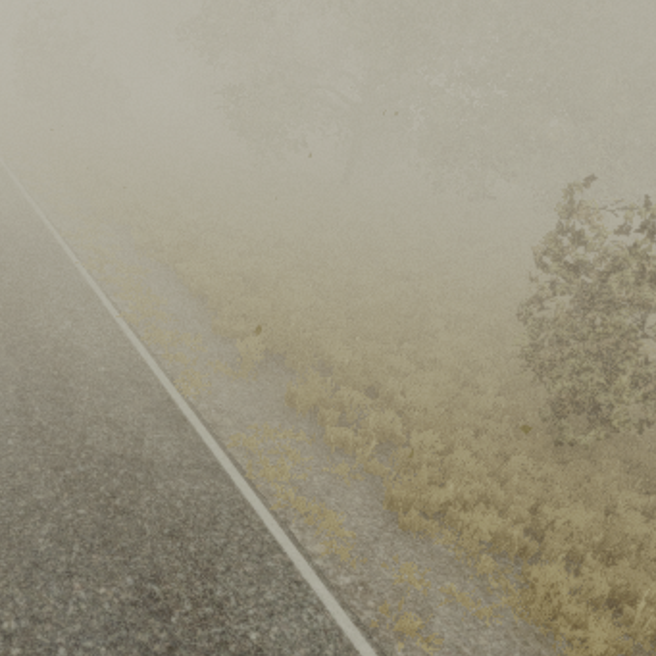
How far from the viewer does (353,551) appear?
288 inches

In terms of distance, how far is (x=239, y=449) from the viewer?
8.75 m

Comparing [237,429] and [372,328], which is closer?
[237,429]

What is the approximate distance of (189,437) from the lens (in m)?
8.49

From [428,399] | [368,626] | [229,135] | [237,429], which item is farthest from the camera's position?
[229,135]

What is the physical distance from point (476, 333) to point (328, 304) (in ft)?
11.1

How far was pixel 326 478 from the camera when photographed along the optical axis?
340 inches

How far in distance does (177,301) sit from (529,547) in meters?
9.02

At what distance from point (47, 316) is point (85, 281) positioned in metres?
2.32

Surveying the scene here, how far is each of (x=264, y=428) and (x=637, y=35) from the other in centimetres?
2646

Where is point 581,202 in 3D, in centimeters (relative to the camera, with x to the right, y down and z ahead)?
(387, -185, 1068)

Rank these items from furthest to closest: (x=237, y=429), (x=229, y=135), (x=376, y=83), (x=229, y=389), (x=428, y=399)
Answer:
(x=229, y=135) → (x=376, y=83) → (x=428, y=399) → (x=229, y=389) → (x=237, y=429)

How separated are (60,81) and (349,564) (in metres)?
34.2

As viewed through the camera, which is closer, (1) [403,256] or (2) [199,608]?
(2) [199,608]

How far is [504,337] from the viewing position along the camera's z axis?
1519 cm

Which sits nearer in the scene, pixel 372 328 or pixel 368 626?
pixel 368 626

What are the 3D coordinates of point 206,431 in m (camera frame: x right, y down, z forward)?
(-1.80, 1.54, 8.77)

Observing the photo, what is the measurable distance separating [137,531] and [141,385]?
352 cm

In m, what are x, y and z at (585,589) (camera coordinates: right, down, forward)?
(2.98, 3.09, 7.33)

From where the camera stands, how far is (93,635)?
16.5ft

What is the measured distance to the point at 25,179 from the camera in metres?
21.5

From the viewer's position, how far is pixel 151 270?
1510cm

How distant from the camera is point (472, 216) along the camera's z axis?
95.2 ft
